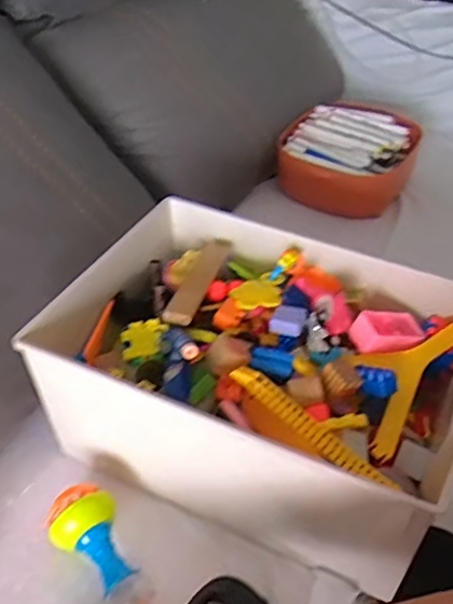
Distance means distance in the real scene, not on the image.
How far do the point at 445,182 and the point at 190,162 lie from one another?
0.497m

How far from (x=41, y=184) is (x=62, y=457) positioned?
1.067 ft

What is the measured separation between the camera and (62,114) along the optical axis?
89.9 centimetres

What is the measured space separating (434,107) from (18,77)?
1051 mm

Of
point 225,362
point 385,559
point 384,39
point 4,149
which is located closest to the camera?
point 385,559

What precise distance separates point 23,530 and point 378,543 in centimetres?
34.3

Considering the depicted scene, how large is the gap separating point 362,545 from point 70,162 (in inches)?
23.52

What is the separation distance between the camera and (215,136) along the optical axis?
1.073m

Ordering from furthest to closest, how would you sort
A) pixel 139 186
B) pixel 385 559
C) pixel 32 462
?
pixel 139 186 → pixel 32 462 → pixel 385 559

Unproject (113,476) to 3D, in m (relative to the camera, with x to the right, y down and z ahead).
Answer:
(-0.118, 0.183, 0.655)

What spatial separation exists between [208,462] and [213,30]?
2.906ft

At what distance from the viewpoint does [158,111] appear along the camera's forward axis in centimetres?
102.8

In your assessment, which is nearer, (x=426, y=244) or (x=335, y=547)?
(x=335, y=547)

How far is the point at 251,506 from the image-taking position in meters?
0.568

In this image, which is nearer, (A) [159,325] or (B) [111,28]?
(A) [159,325]

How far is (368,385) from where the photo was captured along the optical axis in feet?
1.916

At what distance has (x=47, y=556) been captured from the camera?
0.598 m

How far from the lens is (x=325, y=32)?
4.475 feet

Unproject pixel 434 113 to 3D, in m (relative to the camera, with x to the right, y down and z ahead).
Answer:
(0.529, -0.480, 1.534)

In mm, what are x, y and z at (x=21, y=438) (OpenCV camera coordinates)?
(-225, 149, 681)

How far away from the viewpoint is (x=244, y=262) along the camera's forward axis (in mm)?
760

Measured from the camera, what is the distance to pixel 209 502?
60.3cm

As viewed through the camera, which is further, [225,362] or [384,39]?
[384,39]
